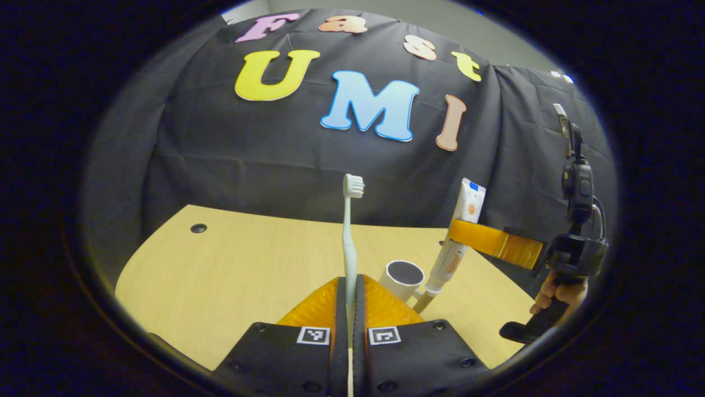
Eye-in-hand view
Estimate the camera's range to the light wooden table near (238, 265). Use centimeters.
36.0
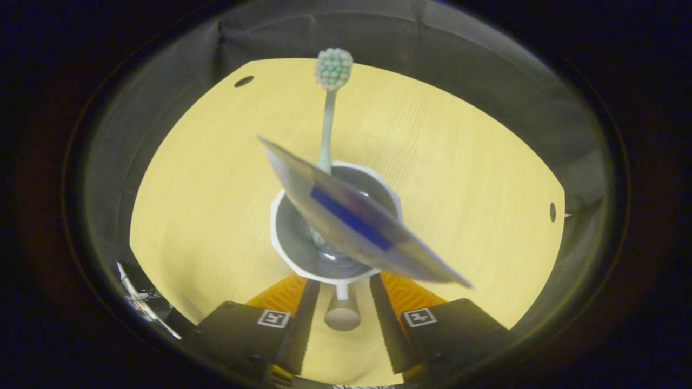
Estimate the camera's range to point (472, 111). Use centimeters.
25.9
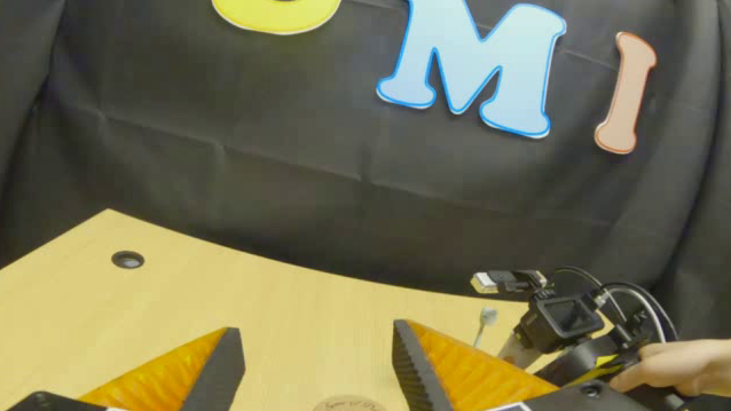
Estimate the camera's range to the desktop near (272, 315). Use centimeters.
58.1
